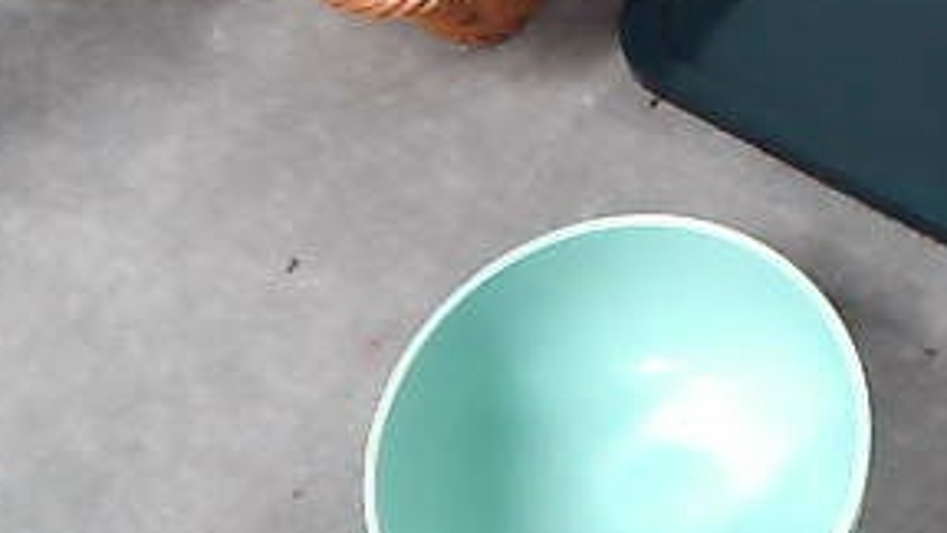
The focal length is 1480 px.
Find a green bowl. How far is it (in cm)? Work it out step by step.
Position in the image: (616, 449)
Opposite edges: (366, 460), (866, 460)
Span in the image = 866 − 366 = 500 px
Real span ≈ 12.3 cm
Depth = focal length × real span / span in the image = 1480 × 12.3 / 500 = 36.4 cm
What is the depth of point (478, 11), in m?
0.445
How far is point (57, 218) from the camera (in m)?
0.497
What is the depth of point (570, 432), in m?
0.395
